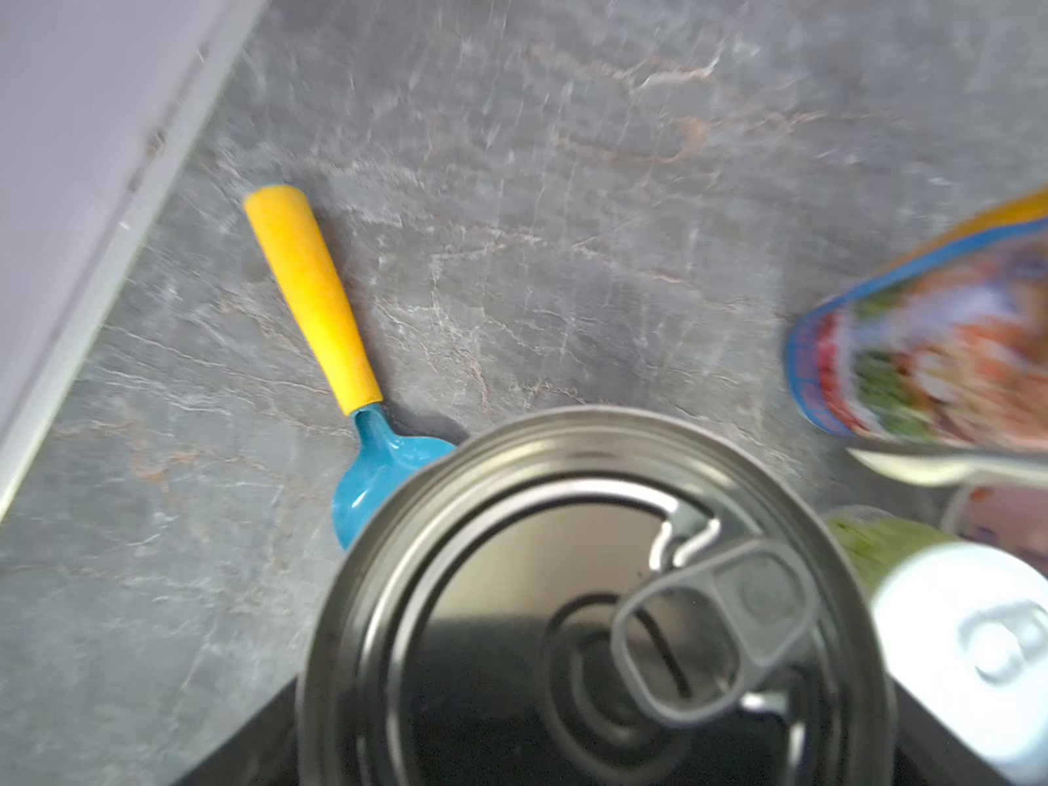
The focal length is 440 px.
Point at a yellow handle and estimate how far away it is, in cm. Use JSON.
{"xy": [277, 208], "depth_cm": 19.5}
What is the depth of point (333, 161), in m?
0.22
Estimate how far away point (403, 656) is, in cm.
6.7
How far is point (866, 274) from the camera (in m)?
0.22
